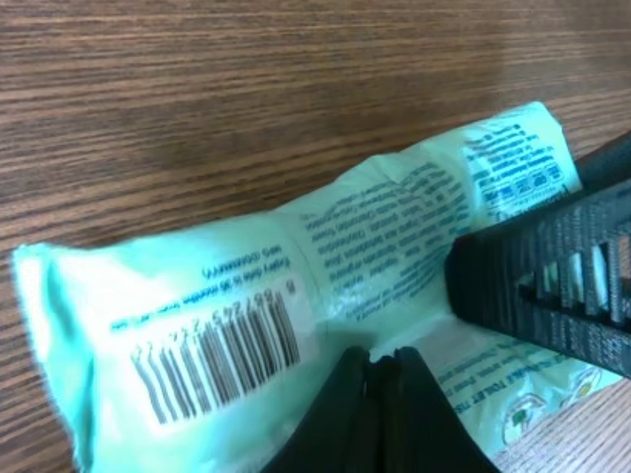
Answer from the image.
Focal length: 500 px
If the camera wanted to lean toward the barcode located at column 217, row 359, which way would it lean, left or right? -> left
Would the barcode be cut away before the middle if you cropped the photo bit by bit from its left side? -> yes
